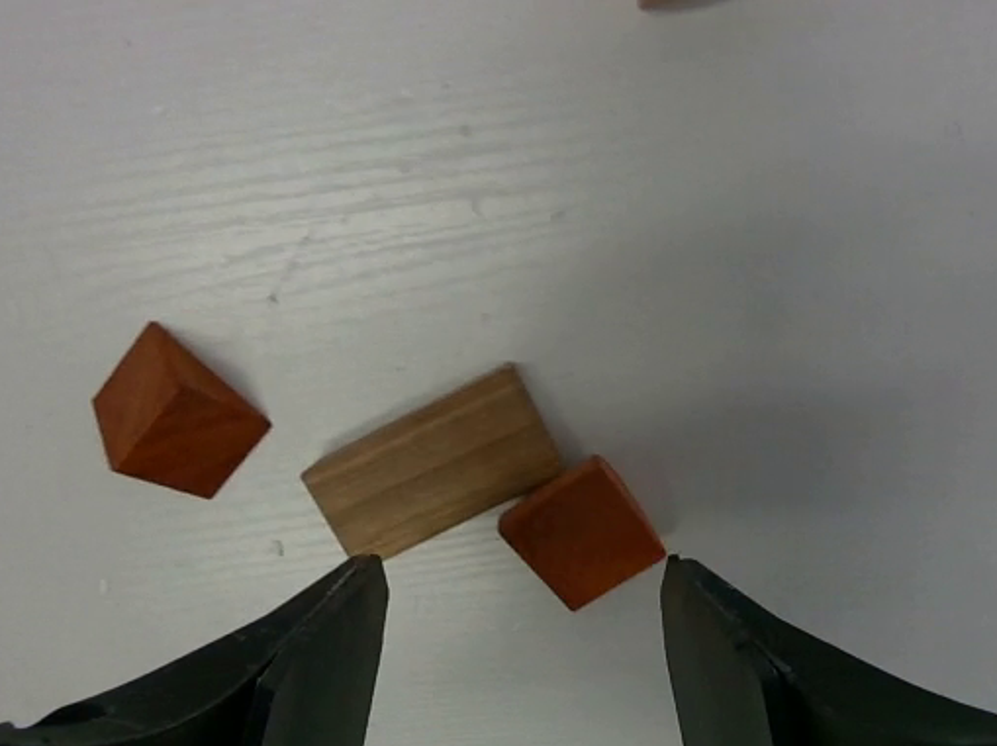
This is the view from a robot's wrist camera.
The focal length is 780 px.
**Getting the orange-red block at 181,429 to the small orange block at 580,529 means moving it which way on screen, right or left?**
right

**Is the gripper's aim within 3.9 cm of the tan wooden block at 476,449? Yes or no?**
yes

